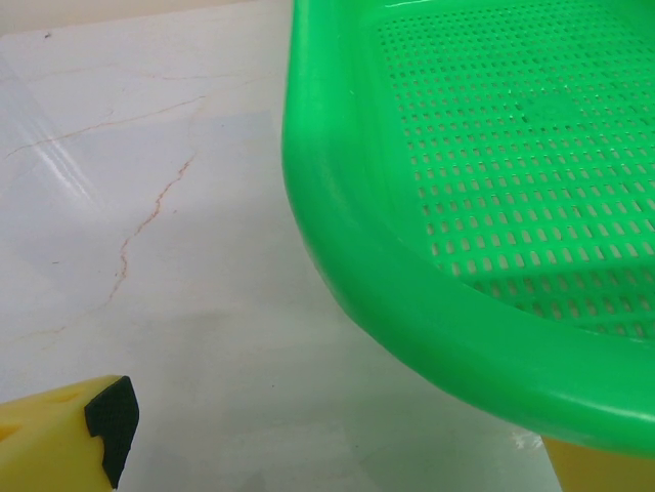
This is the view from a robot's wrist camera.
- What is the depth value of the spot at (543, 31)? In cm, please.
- 27.5 centimeters
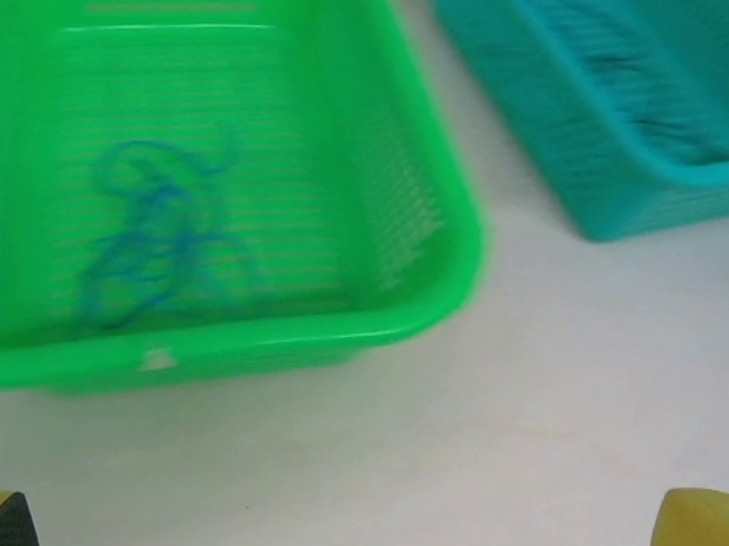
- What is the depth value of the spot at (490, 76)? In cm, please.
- 48.2 centimeters
